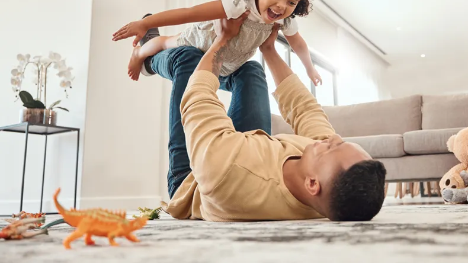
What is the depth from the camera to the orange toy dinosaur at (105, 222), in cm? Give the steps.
Edge pixels: (53, 193), (146, 223)
Physical size parallel to the image plane ≈ 13.8 cm
Size in pixels = √((146 - 53)² + (223 - 193)²) = 98 px
Focal length ≈ 430 px
Depth = focal length × physical size / size in pixels = 430 × 13.8 / 98 = 60.6 cm
